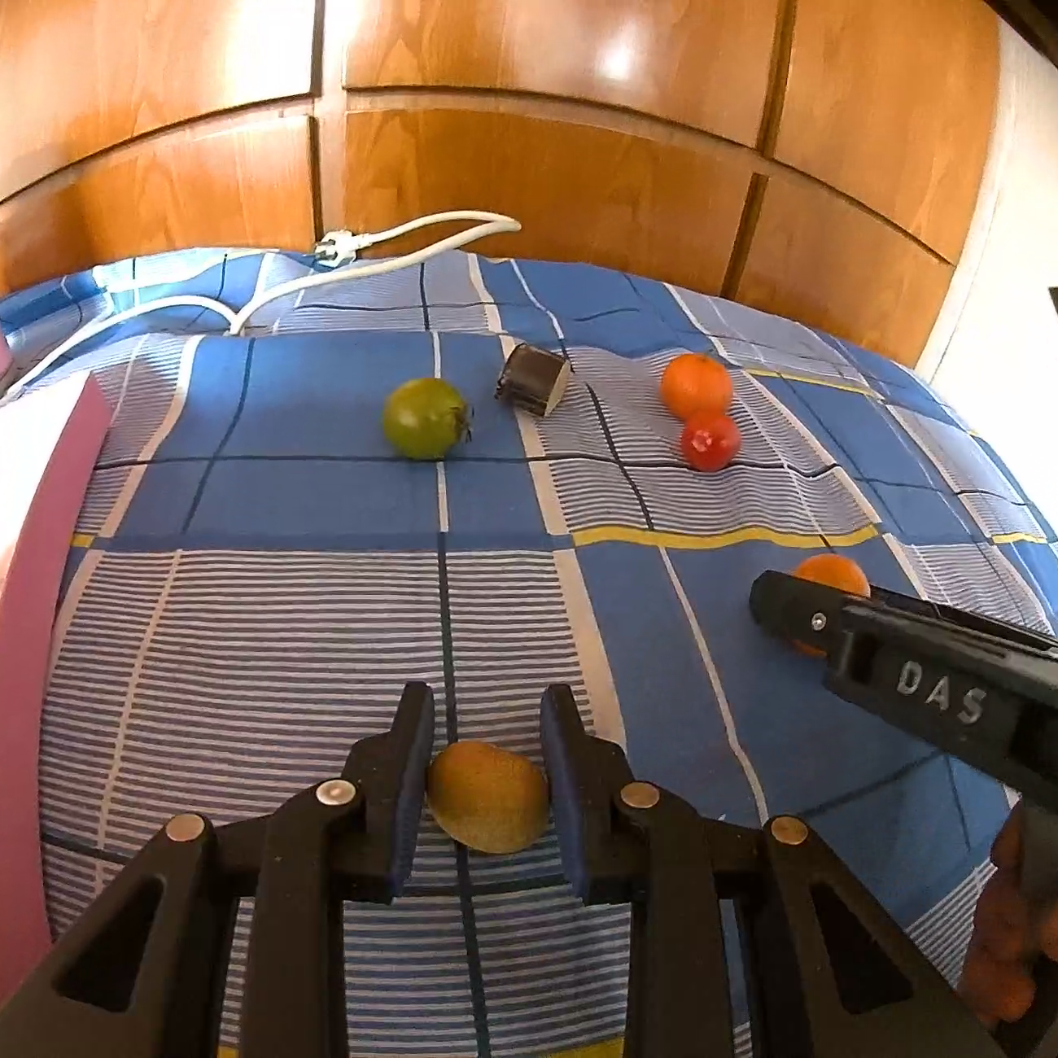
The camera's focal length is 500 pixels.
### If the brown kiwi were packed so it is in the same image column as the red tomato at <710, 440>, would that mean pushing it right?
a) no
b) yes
b

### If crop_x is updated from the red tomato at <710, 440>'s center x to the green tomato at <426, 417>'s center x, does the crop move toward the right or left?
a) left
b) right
a

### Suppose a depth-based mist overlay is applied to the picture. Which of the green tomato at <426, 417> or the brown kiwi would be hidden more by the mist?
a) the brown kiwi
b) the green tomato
b

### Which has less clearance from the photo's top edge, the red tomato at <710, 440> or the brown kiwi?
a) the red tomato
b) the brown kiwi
a

